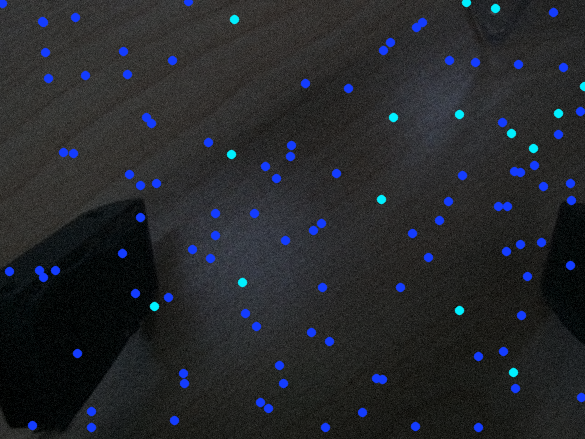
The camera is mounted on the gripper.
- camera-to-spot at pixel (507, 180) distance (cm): 10
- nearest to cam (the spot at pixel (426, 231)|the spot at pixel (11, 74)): spot at pixel (426, 231)
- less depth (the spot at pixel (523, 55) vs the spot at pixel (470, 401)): spot at pixel (470, 401)
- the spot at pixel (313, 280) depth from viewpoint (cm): 10
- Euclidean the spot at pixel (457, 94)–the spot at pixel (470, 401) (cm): 8
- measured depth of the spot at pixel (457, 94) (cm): 11
